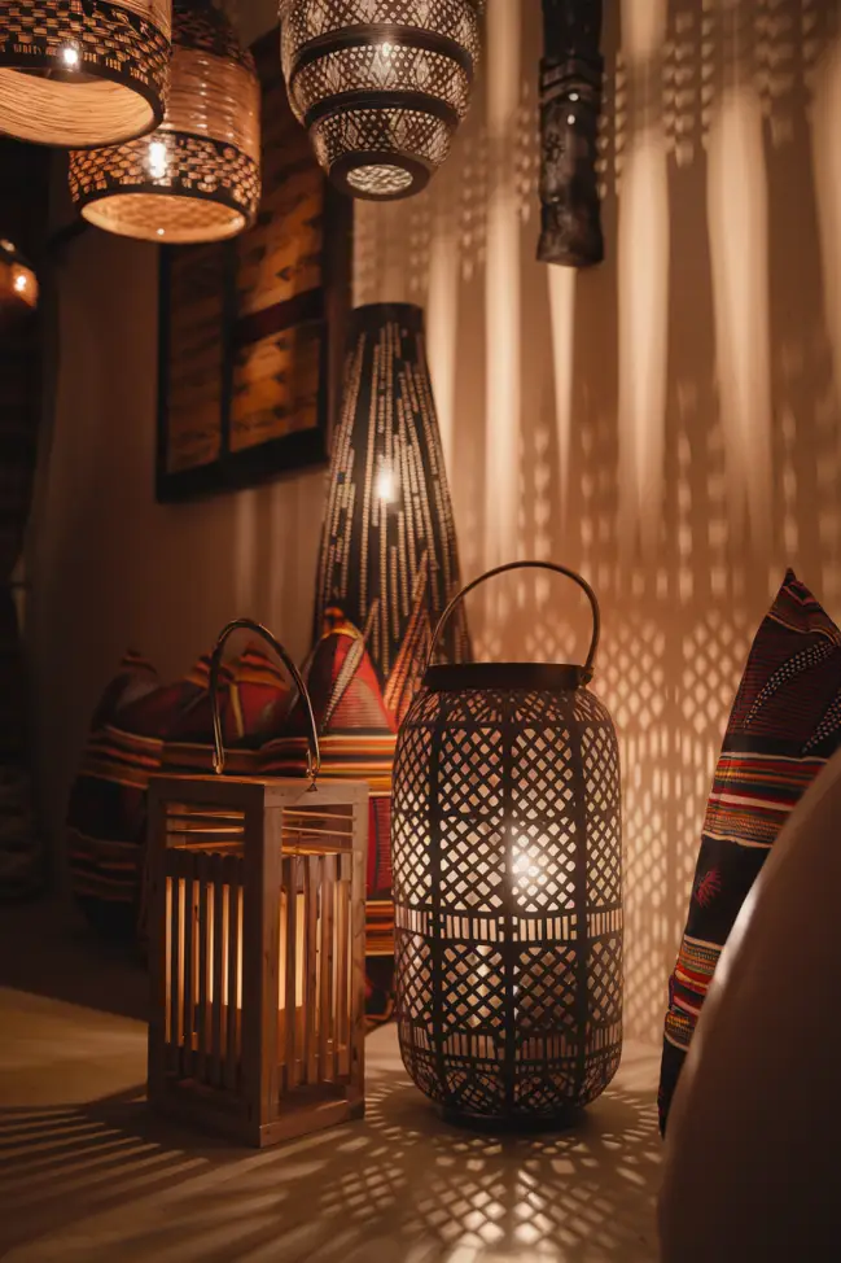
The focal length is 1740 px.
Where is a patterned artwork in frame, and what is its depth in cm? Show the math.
Location: (257, 326)
Endpoints: (222, 489), (276, 34)
Span in pixels = √((276 − 222)² + (489 − 34)²) = 458 px
Real span ≈ 76.8 cm
Depth = focal length × real span ÷ span in pixels = 1740 × 76.8 ÷ 458 = 291.8 cm
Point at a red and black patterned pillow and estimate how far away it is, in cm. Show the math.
Location: (353, 759)
Endpoints: (337, 615), (388, 1015)
Span in pixels = √((388 − 337)² + (1015 − 615)²) = 403 px
Real span ≈ 50.9 cm
Depth = focal length × real span ÷ span in pixels = 1740 × 50.9 ÷ 403 = 219.8 cm
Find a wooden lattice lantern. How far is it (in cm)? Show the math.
Location: (508, 885)
Endpoints: (504, 566), (512, 1122)
Span in pixels = √((512 − 504)² + (1122 − 566)²) = 556 px
Real span ≈ 57.9 cm
Depth = focal length × real span ÷ span in pixels = 1740 × 57.9 ÷ 556 = 181.2 cm
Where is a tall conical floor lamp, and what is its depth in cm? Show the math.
Location: (389, 502)
Endpoints: (381, 304), (397, 716)
Span in pixels = √((397 − 381)² + (716 − 304)²) = 412 px
Real span ≈ 54.4 cm
Depth = focal length × real span ÷ span in pixels = 1740 × 54.4 ÷ 412 = 229.7 cm
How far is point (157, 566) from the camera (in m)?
3.304
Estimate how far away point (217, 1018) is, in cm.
181.5
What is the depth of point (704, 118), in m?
2.106
